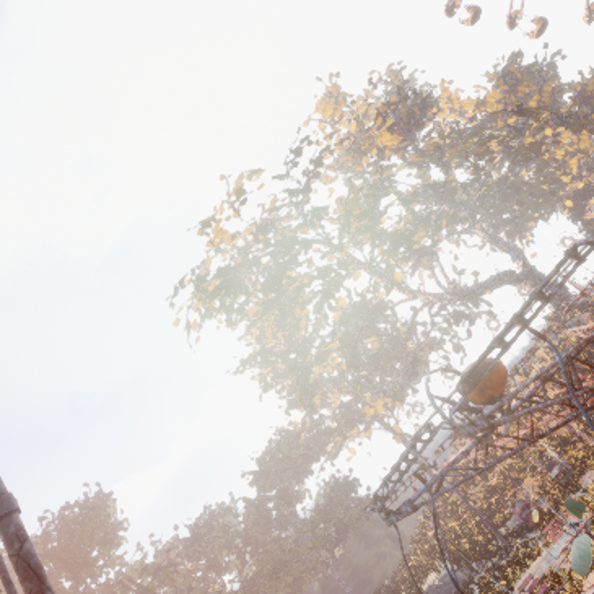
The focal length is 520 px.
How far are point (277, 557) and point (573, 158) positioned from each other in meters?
54.6

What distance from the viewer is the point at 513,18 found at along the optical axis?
41.6 m

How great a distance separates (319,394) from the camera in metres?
60.2

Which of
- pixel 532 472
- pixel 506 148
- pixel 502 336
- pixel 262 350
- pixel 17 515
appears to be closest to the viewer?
pixel 17 515

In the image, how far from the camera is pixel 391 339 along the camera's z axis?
6609cm

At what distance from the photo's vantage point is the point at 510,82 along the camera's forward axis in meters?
61.9

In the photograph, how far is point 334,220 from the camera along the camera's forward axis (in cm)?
3995

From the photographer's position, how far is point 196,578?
67.4 m

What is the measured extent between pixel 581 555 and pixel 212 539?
66134 millimetres

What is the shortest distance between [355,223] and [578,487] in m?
21.6

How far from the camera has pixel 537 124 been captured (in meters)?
41.2

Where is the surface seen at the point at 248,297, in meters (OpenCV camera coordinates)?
(-3.69, -0.32, 37.35)

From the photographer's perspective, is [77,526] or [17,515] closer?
[17,515]

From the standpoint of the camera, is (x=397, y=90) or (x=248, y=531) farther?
(x=248, y=531)

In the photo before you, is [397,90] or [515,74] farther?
[515,74]

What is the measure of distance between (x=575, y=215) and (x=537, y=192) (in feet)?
28.1

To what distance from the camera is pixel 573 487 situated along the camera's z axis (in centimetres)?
2796

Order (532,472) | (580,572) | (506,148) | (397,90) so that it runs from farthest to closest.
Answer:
(397,90) > (506,148) > (532,472) > (580,572)

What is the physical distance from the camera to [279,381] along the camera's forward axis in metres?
69.9

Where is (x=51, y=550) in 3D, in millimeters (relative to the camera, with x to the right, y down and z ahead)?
(-24920, 24736, 54049)

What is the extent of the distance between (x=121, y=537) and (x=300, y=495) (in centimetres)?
2014

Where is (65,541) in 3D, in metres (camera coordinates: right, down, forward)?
(-25.66, 25.99, 59.15)

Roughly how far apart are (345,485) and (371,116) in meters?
41.2
